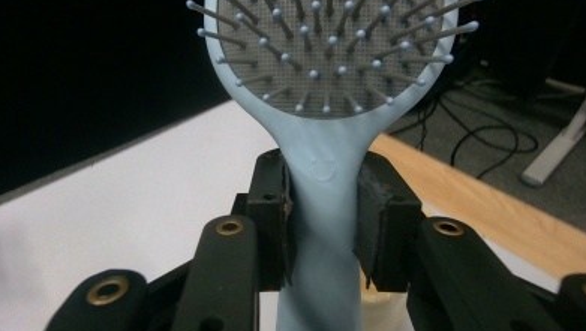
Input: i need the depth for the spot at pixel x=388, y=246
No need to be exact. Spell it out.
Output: Eight centimetres.
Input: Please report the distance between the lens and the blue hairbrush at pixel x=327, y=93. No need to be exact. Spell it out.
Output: Eight centimetres.
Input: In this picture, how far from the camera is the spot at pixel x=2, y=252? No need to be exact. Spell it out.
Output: Thirty-two centimetres.
